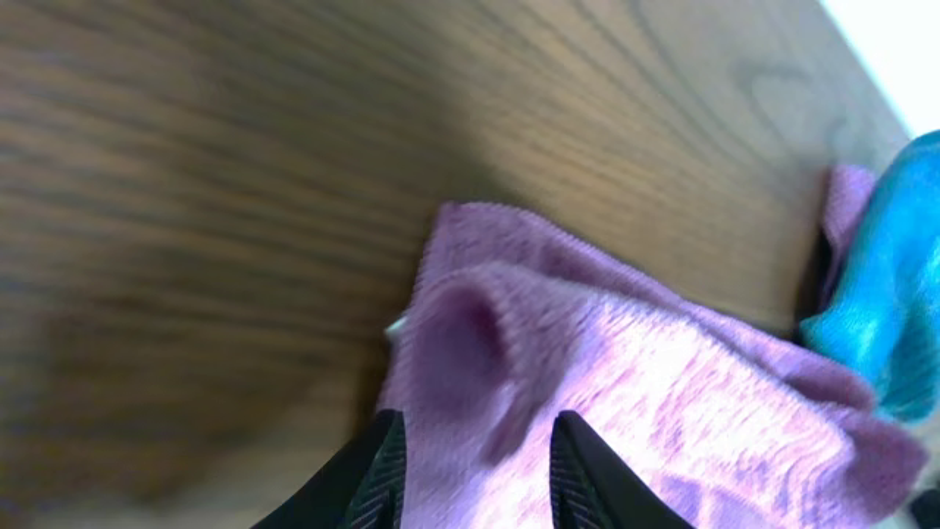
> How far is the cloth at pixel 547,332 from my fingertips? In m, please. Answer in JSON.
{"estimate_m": 0.047}
